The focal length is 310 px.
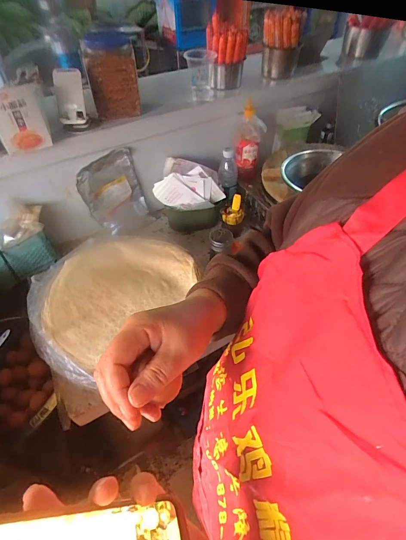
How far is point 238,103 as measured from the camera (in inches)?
42.61

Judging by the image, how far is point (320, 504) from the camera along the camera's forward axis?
0.188 meters

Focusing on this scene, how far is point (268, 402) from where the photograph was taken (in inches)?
9.54

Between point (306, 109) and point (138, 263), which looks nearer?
point (138, 263)

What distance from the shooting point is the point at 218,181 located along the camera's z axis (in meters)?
1.030

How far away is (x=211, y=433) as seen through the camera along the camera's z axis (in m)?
0.331

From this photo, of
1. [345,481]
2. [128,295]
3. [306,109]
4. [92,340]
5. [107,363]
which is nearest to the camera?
[345,481]

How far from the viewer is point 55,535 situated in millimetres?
182

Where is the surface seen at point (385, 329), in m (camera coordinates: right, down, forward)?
(0.105, 0.034, 0.180)

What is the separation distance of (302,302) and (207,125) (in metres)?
0.886

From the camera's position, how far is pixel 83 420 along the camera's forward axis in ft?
2.220

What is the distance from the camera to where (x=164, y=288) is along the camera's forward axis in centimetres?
78.1

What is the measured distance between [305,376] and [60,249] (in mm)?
961

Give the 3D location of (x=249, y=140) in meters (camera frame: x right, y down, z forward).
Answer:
(0.141, -0.391, 0.945)

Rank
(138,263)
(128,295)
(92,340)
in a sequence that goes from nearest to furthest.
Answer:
(92,340), (128,295), (138,263)

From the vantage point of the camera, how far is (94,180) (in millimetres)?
900

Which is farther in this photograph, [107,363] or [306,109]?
[306,109]

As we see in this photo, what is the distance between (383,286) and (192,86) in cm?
93.0

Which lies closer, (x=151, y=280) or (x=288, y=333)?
(x=288, y=333)

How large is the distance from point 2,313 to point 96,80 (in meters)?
0.697

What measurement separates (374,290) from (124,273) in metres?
0.705

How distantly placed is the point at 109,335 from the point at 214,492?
1.447ft

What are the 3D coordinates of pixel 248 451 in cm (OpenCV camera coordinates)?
(3.7, 14.8, 25.5)
